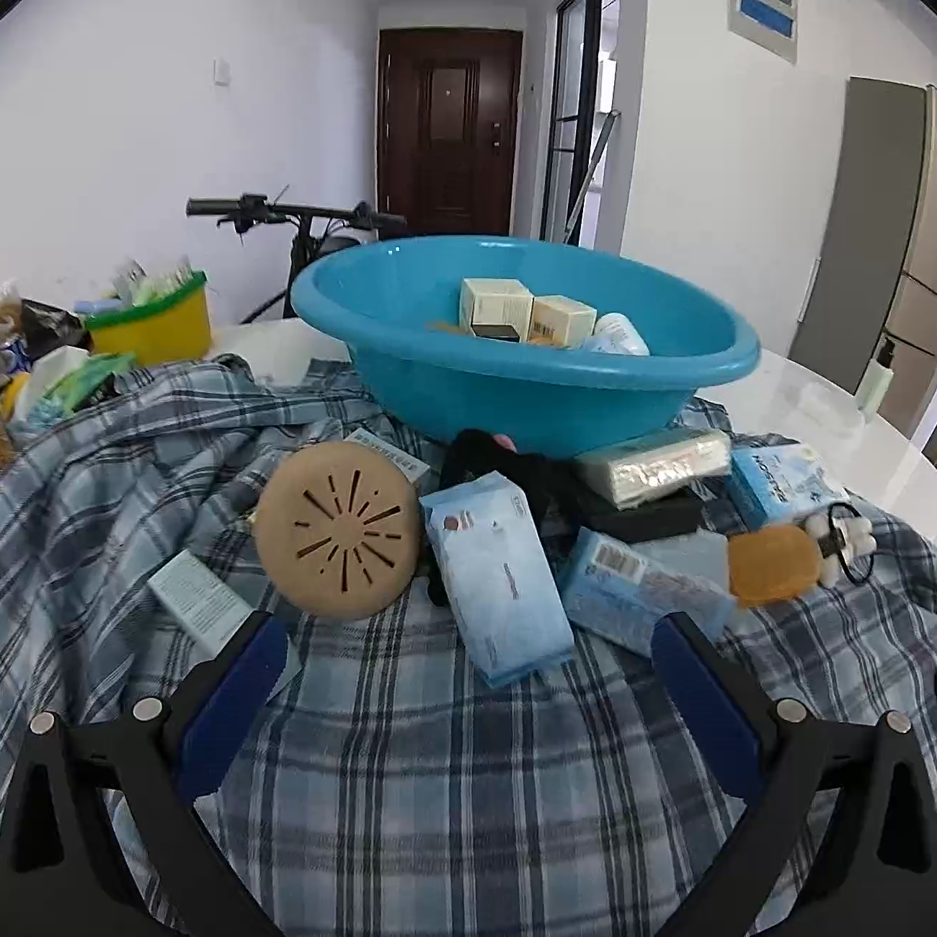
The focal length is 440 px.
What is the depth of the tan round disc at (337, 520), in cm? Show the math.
Actual size ≈ 7.9 cm
Endpoints: (329, 619), (344, 441)
Size in pixels = sqrt((344 - 329)^2 + (619 - 441)^2) = 179 px
Distance = focal length * actual size / size in pixels = 440 * 7.9 / 179 = 19.4 cm
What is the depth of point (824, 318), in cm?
132.1
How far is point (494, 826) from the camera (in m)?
0.134
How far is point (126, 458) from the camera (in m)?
0.228
